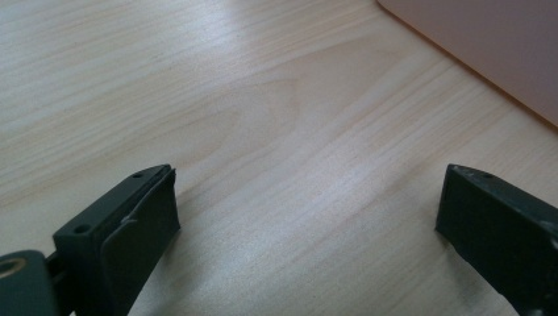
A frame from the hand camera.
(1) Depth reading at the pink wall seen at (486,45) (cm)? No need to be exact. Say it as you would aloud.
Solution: twelve centimetres
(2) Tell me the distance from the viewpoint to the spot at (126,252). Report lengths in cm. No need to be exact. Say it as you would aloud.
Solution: six centimetres
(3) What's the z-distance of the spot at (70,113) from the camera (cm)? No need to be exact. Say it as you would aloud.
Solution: twelve centimetres
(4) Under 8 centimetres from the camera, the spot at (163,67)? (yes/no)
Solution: no
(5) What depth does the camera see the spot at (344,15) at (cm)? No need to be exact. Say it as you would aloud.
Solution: fifteen centimetres
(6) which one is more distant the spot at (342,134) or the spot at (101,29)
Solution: the spot at (101,29)
